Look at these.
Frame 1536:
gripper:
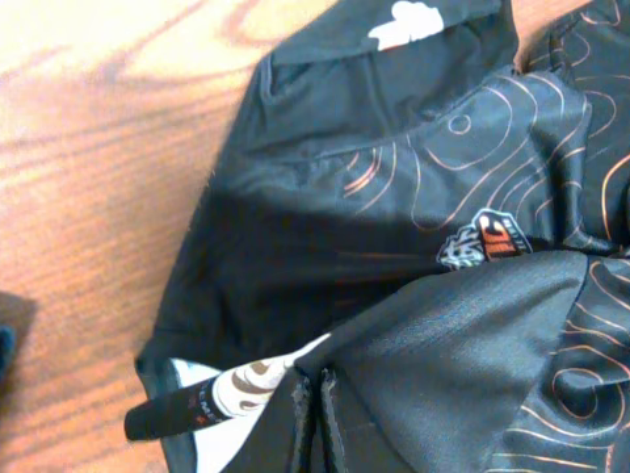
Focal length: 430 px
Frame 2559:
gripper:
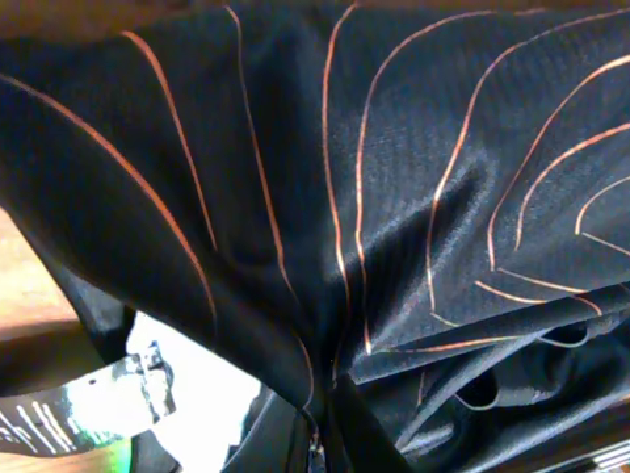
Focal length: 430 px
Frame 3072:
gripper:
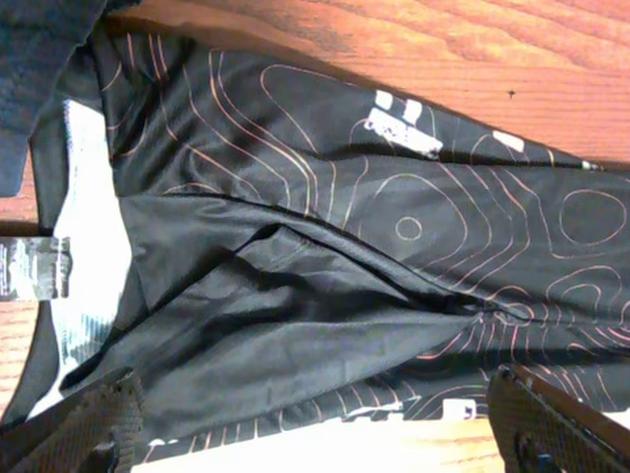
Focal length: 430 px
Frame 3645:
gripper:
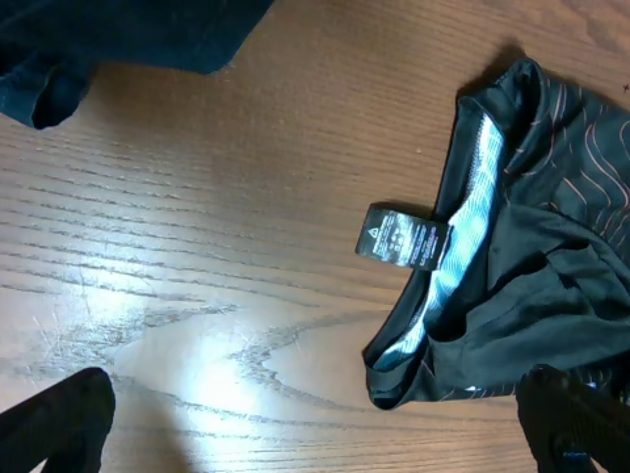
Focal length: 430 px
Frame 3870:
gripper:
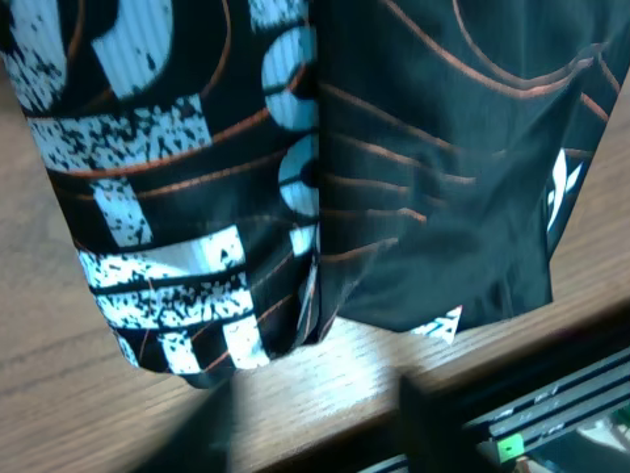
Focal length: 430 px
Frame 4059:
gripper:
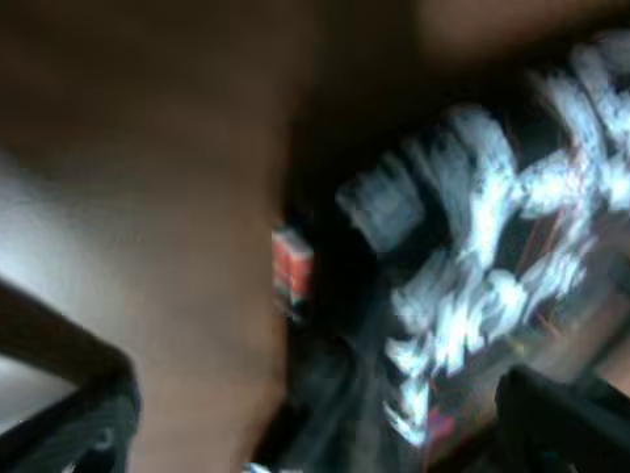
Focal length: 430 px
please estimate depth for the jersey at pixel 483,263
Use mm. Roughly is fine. In this image, the depth of the jersey at pixel 483,263 is roughly 105mm.
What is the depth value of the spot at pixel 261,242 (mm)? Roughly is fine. Seen from the camera, the spot at pixel 261,242 lies at a depth of 104mm.
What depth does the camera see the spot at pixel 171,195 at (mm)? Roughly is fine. From the viewpoint of this photo, the spot at pixel 171,195 is 83mm away.
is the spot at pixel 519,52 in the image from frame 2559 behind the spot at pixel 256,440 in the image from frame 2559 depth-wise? Yes.
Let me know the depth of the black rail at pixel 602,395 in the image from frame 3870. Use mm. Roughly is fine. The camera sees the black rail at pixel 602,395 in the image from frame 3870 at a depth of 233mm.
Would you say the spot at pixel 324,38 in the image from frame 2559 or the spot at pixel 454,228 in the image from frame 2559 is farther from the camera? For the spot at pixel 324,38 in the image from frame 2559 versus the spot at pixel 454,228 in the image from frame 2559, the deeper object is the spot at pixel 454,228 in the image from frame 2559.
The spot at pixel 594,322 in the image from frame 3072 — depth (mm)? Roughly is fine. The range from the camera to the spot at pixel 594,322 in the image from frame 3072 is 310mm.
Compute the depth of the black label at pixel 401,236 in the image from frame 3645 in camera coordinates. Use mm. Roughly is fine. From where the picture was taken, the black label at pixel 401,236 in the image from frame 3645 is about 246mm away.
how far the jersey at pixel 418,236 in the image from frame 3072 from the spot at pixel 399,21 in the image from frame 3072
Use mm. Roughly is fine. distance from the jersey at pixel 418,236 in the image from frame 3072 to the spot at pixel 399,21 in the image from frame 3072 is roughly 122mm
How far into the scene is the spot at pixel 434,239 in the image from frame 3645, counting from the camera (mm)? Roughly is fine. The range from the camera to the spot at pixel 434,239 in the image from frame 3645 is 251mm.
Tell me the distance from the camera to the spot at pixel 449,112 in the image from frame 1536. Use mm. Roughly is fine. The estimated depth of the spot at pixel 449,112 in the image from frame 1536 from the camera is 291mm.
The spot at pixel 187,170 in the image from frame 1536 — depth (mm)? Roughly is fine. The camera is separated from the spot at pixel 187,170 in the image from frame 1536 by 266mm.
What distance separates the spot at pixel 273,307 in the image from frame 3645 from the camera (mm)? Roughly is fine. The range from the camera to the spot at pixel 273,307 in the image from frame 3645 is 240mm.
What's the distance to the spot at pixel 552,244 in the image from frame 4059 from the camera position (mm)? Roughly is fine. As far as I can tell, the spot at pixel 552,244 in the image from frame 4059 is 122mm from the camera.
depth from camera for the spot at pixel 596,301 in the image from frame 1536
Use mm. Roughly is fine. Seen from the camera, the spot at pixel 596,301 in the image from frame 1536 lies at a depth of 244mm.
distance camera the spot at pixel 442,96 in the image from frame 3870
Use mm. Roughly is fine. The camera is separated from the spot at pixel 442,96 in the image from frame 3870 by 96mm.
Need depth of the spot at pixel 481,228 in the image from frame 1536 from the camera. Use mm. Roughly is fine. Relative to the camera, the spot at pixel 481,228 in the image from frame 1536 sits at a depth of 261mm.
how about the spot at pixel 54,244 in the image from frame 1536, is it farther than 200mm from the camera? Yes.
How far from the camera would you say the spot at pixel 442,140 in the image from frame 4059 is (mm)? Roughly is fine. The depth at the spot at pixel 442,140 in the image from frame 4059 is 94mm.
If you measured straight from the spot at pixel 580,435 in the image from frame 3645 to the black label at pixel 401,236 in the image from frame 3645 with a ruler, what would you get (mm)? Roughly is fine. The straight-line distance between the spot at pixel 580,435 in the image from frame 3645 and the black label at pixel 401,236 in the image from frame 3645 is 175mm.
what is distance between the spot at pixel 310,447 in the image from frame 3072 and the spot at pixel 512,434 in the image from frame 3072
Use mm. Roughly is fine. The spot at pixel 512,434 in the image from frame 3072 lies at a distance from the spot at pixel 310,447 in the image from frame 3072 of about 202mm.
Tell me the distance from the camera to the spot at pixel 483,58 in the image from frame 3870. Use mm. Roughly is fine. The z-distance from the camera to the spot at pixel 483,58 in the image from frame 3870 is 94mm.
